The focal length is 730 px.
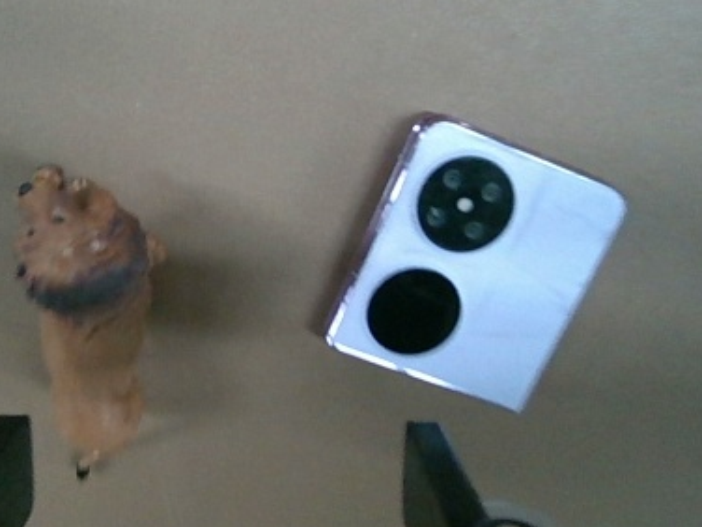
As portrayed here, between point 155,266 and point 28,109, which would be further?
point 155,266

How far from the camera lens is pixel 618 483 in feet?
0.95

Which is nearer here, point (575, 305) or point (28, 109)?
point (28, 109)

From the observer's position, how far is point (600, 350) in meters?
0.27

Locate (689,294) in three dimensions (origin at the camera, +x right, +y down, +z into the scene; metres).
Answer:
(0.116, 0.010, 0.267)

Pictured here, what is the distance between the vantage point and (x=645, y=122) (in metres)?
0.24

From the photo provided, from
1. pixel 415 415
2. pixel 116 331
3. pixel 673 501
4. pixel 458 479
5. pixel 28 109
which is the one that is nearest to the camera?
pixel 458 479

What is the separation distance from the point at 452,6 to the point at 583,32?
4.3cm

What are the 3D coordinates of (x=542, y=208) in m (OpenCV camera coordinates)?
(0.059, -0.018, 0.233)

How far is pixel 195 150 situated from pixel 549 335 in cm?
13.0

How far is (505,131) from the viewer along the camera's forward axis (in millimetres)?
240

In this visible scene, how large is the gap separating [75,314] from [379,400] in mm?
124

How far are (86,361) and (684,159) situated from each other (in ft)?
0.66

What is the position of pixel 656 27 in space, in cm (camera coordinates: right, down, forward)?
(9.6, -7.5, 23.5)

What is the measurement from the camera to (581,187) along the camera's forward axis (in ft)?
0.76

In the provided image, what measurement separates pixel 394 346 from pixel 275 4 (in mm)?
115

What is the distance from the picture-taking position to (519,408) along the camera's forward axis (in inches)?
10.13

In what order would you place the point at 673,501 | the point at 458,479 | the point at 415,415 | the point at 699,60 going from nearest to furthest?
the point at 458,479 < the point at 699,60 < the point at 415,415 < the point at 673,501

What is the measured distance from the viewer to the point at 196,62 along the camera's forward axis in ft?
0.72

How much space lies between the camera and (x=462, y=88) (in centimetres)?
23.4

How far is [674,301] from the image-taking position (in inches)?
10.53

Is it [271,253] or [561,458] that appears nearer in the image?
[271,253]
